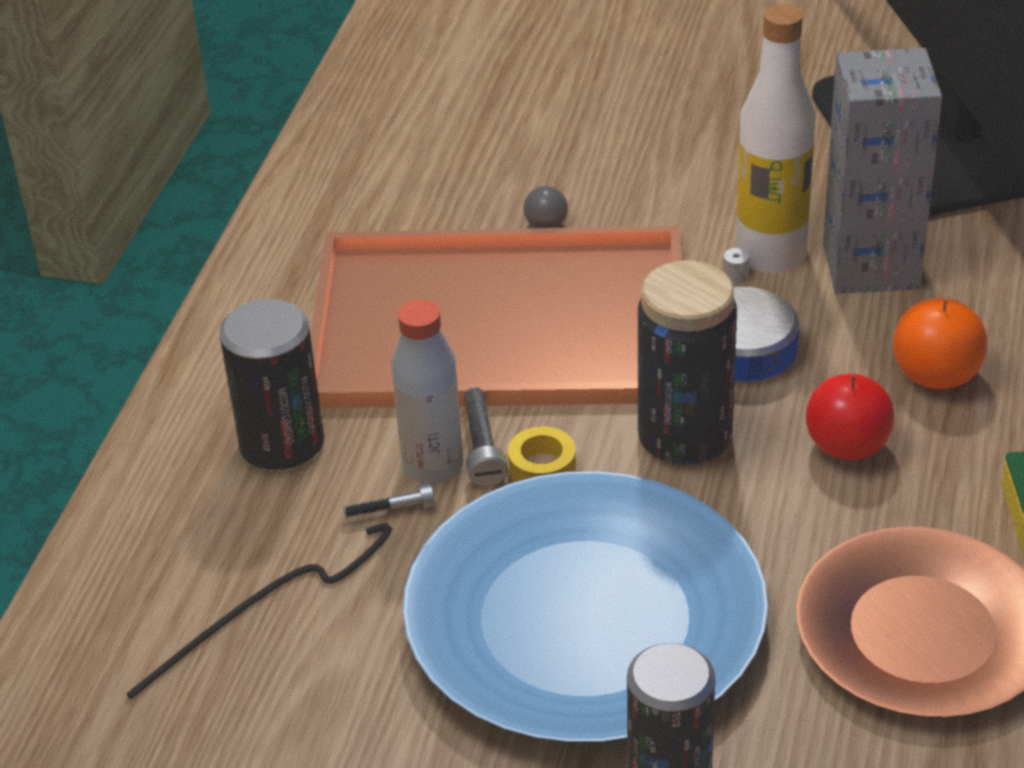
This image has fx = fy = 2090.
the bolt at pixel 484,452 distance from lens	1.55 m.
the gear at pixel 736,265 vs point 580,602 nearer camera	Point 580,602.
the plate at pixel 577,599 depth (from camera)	1.48 m.
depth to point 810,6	2.06 m.
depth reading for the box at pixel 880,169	1.64 m.
